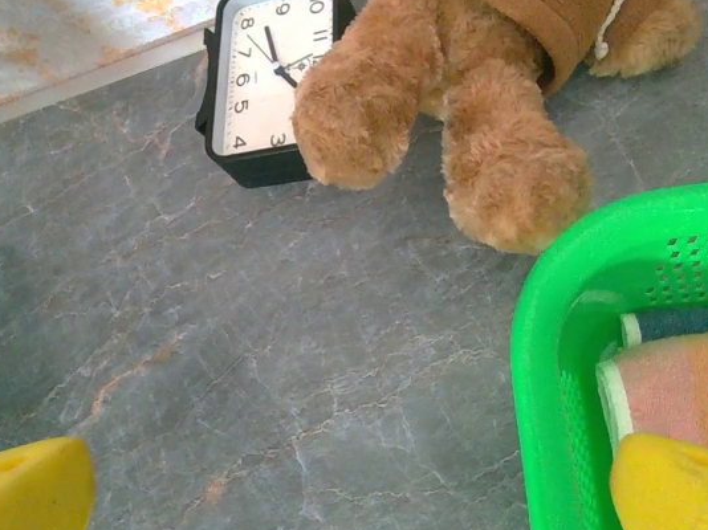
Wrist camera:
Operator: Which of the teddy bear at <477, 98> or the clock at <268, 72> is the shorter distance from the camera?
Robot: Pretty sure it's the teddy bear.
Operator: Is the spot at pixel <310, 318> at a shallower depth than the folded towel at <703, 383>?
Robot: no
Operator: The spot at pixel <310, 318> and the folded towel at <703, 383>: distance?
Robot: 214 millimeters
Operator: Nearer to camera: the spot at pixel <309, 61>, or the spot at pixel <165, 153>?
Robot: That's the spot at pixel <309, 61>.
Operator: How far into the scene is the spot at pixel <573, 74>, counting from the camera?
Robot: Close to 327 millimeters.
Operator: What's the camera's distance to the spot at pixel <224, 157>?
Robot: Maybe 344 millimeters.
